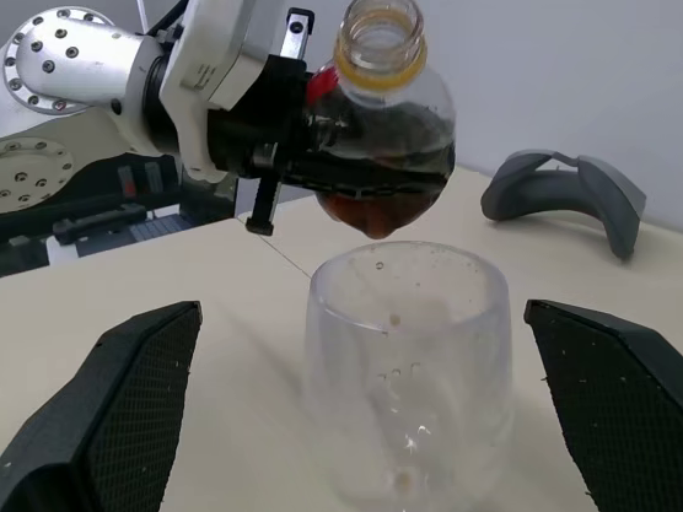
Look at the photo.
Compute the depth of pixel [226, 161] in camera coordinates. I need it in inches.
The z-distance from the camera to pixel [226, 161] is 9.2 inches.

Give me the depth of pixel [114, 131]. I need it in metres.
Looking through the camera, pixel [114, 131] is about 0.238 metres away.

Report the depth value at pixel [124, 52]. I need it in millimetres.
The camera is separated from pixel [124, 52] by 220 millimetres.

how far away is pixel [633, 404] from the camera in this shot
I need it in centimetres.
The range from the camera to pixel [633, 404] is 7.2 centimetres.

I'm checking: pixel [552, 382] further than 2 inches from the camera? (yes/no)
Yes

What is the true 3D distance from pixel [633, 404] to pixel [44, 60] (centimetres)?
The distance from pixel [633, 404] to pixel [44, 60] is 25.7 centimetres.

